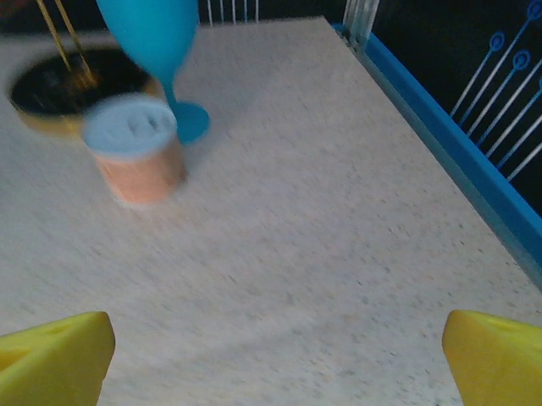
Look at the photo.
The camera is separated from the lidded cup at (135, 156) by 0.252 m.
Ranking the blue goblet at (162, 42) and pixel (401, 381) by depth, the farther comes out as the blue goblet at (162, 42).
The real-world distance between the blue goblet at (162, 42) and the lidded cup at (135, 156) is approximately 0.098 m.
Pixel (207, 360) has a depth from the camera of 0.225 m.
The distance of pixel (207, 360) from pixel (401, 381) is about 0.133 m.
